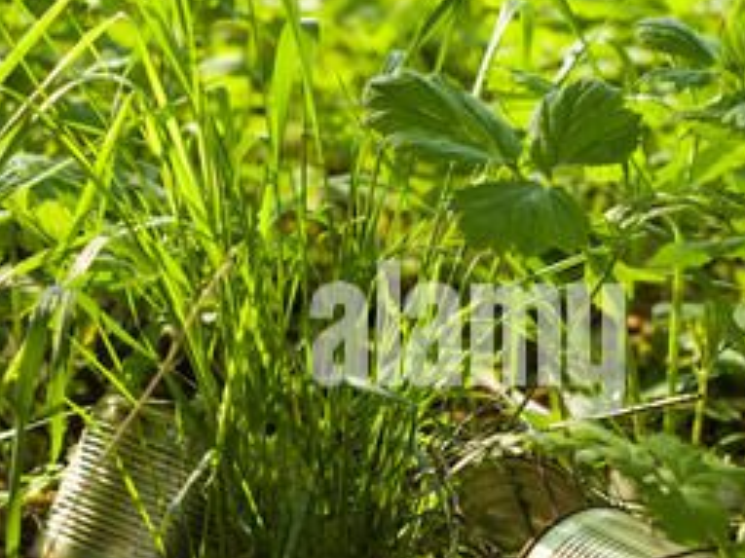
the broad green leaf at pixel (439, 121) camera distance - 38.5 inches
